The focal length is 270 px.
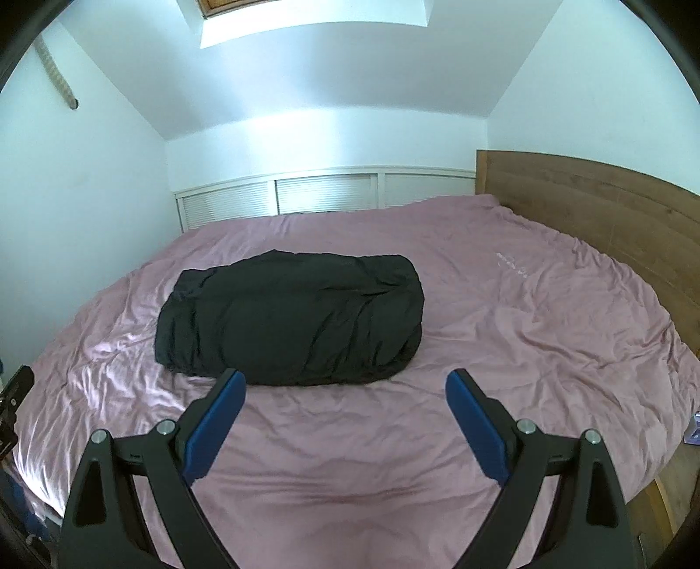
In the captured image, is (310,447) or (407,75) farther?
(407,75)

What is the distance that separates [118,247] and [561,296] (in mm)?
2057

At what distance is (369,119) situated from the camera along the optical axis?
4.800 feet

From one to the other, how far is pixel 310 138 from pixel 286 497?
1.808m

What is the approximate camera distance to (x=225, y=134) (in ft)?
4.816

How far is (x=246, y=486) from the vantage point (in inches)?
11.83

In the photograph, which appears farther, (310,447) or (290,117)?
(290,117)

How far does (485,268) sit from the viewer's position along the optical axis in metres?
0.809

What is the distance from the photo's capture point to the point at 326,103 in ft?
4.488

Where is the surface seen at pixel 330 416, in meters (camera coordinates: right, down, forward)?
(-0.027, 0.206, 0.422)

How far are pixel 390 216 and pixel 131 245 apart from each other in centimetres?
158.8

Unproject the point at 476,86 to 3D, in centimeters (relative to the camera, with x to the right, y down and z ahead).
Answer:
(77.6, -124.6, 110.7)

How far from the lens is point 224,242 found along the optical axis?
4.157ft

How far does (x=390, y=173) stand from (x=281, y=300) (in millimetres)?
1474

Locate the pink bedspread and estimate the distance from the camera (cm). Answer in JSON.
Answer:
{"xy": [525, 328], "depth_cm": 54.1}

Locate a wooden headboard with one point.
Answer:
(590, 197)

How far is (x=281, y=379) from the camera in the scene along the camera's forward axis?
452mm

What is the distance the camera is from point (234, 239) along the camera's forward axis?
4.286 ft

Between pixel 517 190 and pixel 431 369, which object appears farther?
pixel 517 190
